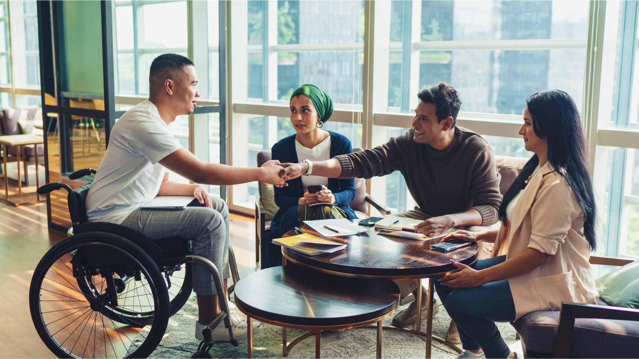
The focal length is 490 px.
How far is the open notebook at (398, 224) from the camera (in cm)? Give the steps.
Edge pixels: (374, 226), (423, 220)
Physical span ≈ 22.3 cm
Span in the image = √((423 - 374)² + (226 - 220)²) = 49 px
Depth = focal length · physical span / span in the image = 490 · 22.3 / 49 = 223.0 cm
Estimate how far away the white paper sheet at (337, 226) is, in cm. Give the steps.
Edge pixels: (303, 222), (369, 229)
Physical span ≈ 29.4 cm
Span in the image = √((369 - 303)² + (229 - 222)²) = 66 px
Depth = focal length · physical span / span in the image = 490 · 29.4 / 66 = 218.3 cm
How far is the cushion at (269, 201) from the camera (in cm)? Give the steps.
Edge pixels: (263, 182), (272, 219)
Physical span ≈ 23.4 cm
Span in the image = √((272 - 263)² + (219 - 182)²) = 38 px
Depth = focal length · physical span / span in the image = 490 · 23.4 / 38 = 301.7 cm
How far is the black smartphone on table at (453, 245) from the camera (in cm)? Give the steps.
Edge pixels: (430, 246), (471, 243)
Physical span ≈ 16.3 cm
Span in the image = √((471 - 430)² + (246 - 243)²) = 41 px
Depth = focal length · physical span / span in the image = 490 · 16.3 / 41 = 194.8 cm
